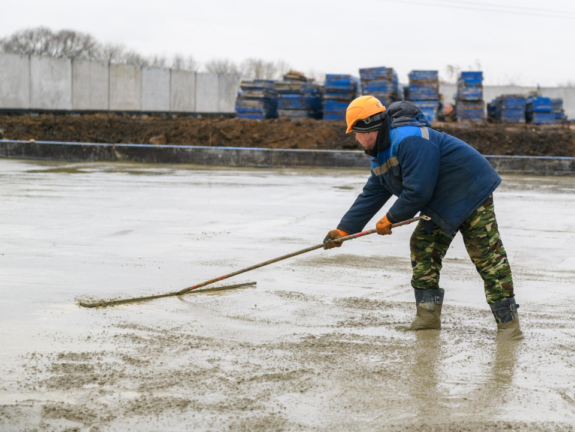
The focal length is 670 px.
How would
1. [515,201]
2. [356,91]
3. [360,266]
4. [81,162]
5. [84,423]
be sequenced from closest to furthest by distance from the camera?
[84,423], [360,266], [515,201], [81,162], [356,91]

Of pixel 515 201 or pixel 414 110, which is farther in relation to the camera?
pixel 515 201

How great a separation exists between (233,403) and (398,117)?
1.90 m

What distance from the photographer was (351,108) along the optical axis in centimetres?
387

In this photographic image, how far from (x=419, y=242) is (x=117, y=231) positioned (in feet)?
14.1

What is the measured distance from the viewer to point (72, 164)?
58.2 feet

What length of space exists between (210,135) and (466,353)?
19.0 meters

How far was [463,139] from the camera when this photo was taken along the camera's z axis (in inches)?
827

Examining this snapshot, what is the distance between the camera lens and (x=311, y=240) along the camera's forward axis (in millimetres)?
7207

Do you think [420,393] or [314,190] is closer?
[420,393]

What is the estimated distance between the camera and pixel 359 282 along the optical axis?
17.6ft

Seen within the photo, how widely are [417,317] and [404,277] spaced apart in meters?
1.41

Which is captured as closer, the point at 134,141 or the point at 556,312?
the point at 556,312

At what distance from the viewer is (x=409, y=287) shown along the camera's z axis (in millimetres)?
5250

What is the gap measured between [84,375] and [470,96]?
804 inches

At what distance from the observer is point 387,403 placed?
117 inches

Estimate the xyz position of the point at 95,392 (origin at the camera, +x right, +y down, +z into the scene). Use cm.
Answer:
(-87, 80, 303)

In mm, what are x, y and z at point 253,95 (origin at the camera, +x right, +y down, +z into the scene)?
(-1140, -4047, 22422)

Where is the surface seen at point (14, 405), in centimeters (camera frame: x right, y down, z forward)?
(-118, 82, 287)

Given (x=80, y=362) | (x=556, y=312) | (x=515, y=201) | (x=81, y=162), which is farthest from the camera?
(x=81, y=162)

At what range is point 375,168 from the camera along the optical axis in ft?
13.4

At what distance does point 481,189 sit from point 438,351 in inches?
38.1

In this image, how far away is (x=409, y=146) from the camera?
371 centimetres
